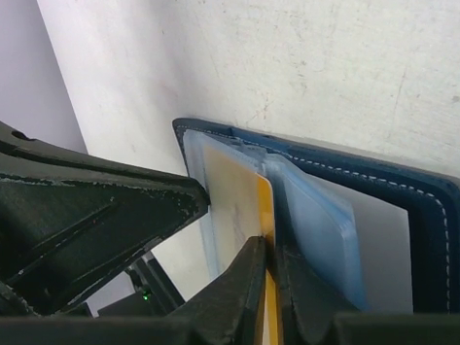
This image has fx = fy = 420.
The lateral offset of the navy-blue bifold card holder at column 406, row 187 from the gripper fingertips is 3.2 centimetres to the right.
